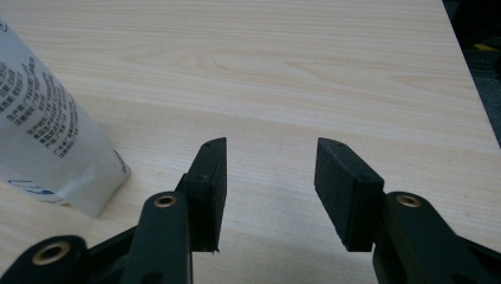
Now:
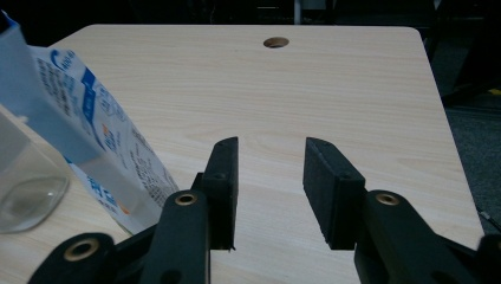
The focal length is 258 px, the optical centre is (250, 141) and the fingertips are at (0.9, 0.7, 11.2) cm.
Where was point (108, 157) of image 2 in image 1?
out of view
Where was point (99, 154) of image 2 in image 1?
out of view
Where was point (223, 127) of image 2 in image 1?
[172, 47]
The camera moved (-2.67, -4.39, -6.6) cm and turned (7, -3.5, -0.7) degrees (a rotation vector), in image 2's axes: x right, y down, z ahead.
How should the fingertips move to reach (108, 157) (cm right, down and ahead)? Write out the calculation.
Match in image 1: out of view, so can't triangulate
Depth by eye ≈ 12.7 cm
Right of the camera = (x − centre x) × depth / focal length = (108 − 250) × 12.7 / 258 = -7.0 cm
Down from the camera = (y − centre y) × depth / focal length = (157 − 141) × 12.7 / 258 = 0.8 cm
From the fingertips = (right, down, depth) − fingertips = (-7.0, 0.8, 12.7) − (0.9, 0.7, 11.2) = (-7.9, 0.1, 1.5) cm
Between the fingers? no
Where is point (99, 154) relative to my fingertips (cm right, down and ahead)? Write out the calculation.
Match in image 1: out of view, so can't triangulate
Depth by eye ≈ 12.3 cm
Right of the camera = (x − centre x) × depth / focal length = (99 − 250) × 12.3 / 258 = -7.2 cm
Down from the camera = (y − centre y) × depth / focal length = (154 − 141) × 12.3 / 258 = 0.6 cm
From the fingertips = (right, down, depth) − fingertips = (-7.2, 0.6, 12.3) − (0.9, 0.7, 11.2) = (-8.1, -0.1, 1.1) cm
Between the fingers? no
